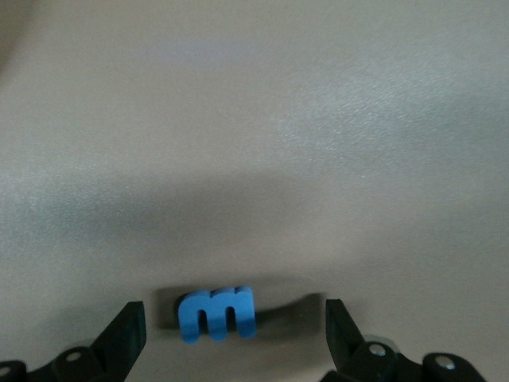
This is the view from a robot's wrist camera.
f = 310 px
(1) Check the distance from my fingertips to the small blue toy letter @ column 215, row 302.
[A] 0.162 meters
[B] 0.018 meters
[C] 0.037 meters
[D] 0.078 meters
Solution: B
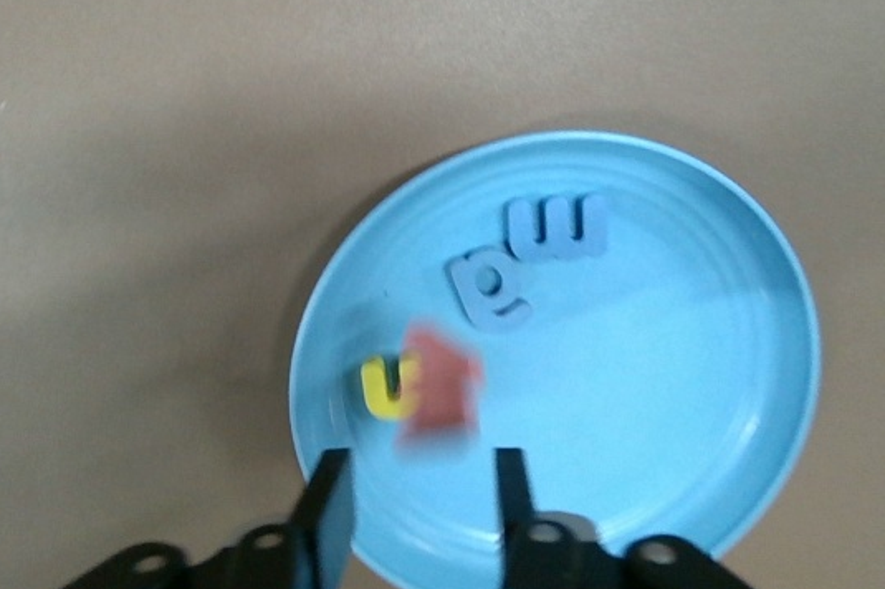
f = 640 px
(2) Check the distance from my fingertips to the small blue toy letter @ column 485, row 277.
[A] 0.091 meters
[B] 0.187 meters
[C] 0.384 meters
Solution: A
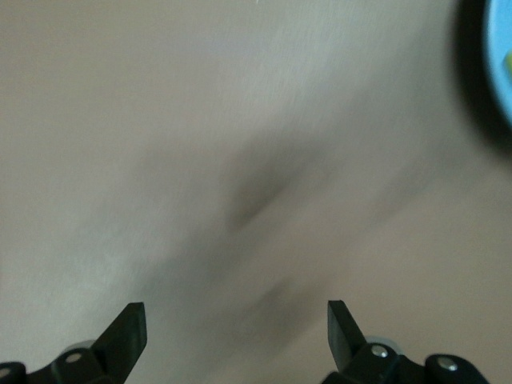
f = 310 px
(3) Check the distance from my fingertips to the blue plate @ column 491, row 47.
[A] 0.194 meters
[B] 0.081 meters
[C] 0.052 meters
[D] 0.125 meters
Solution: A
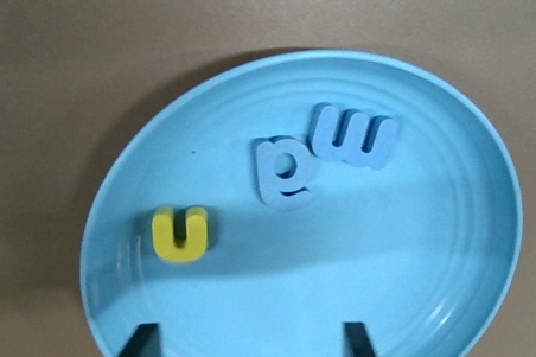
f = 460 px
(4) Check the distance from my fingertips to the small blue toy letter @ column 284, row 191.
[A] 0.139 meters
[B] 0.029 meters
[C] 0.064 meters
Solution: C
